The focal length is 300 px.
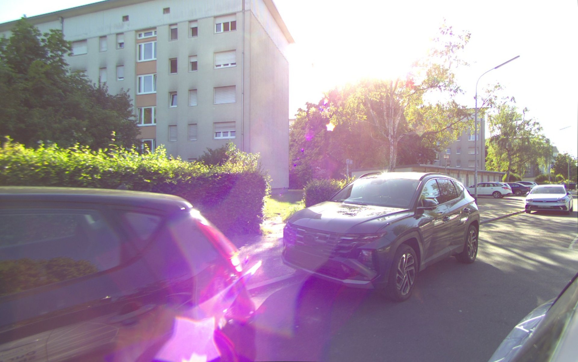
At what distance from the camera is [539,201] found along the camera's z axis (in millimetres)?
14843

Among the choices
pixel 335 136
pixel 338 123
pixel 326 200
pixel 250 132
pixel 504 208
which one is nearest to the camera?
pixel 326 200

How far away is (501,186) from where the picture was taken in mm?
27971

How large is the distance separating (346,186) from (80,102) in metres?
9.51

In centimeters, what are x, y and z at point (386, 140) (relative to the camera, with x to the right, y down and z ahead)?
(916, -323, 2708)

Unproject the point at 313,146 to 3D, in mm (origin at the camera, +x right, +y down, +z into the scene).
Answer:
(4119, -4279, 43118)

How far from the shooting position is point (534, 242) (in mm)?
7292

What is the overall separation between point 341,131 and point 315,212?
28.9 m

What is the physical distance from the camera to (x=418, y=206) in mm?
4183

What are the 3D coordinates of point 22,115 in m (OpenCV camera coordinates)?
(-8.14, -1.84, 9.26)

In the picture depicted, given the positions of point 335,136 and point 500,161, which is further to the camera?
point 500,161

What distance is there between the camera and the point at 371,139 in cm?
3181

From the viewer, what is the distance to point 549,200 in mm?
14450

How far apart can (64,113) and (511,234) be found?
1443cm

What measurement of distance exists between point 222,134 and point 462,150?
5671 cm

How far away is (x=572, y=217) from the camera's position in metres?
12.4

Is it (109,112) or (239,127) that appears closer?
(109,112)

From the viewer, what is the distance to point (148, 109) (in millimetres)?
26599

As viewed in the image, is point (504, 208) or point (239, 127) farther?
point (239, 127)

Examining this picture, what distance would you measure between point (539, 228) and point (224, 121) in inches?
764

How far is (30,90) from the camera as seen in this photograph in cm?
996

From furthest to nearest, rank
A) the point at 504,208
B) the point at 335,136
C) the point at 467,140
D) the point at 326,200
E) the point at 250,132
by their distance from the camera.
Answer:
the point at 467,140 → the point at 335,136 → the point at 250,132 → the point at 504,208 → the point at 326,200

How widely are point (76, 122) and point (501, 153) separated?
75.5 metres
